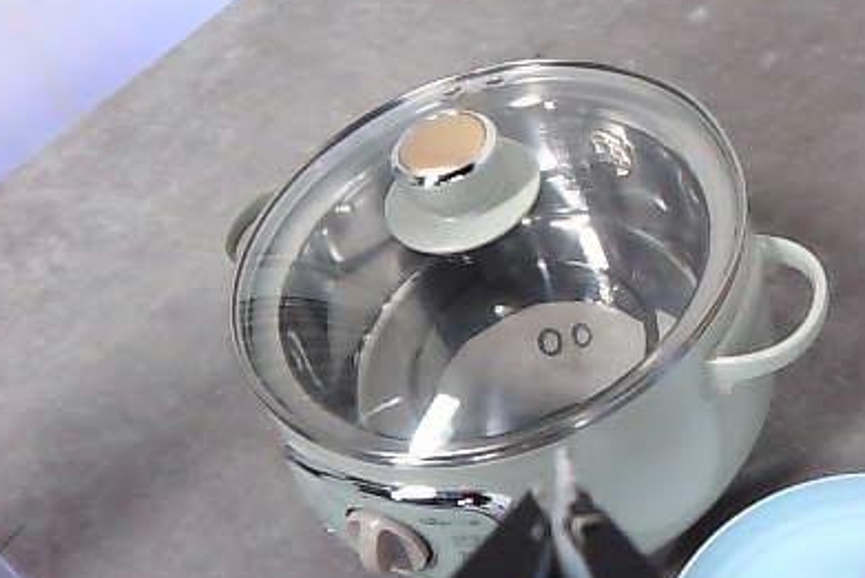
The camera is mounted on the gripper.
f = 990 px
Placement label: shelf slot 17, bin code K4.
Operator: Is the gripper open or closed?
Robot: The gripper looks closed, with its two dark fingertips meeting near the bottom of the view.
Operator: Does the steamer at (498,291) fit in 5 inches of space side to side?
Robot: no
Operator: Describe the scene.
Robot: A pale green electric pot with a clear glass lid sits on a grey surface. Part of a light blue round item shows at the lower right, and the dark gripper tips reach in from the bottom edge.
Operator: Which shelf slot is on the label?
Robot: The label gives shelf slot 17.
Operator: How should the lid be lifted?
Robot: Grip the knob on top firmly and lift straight up, keeping the glass level so it doesn't knock against the rim.
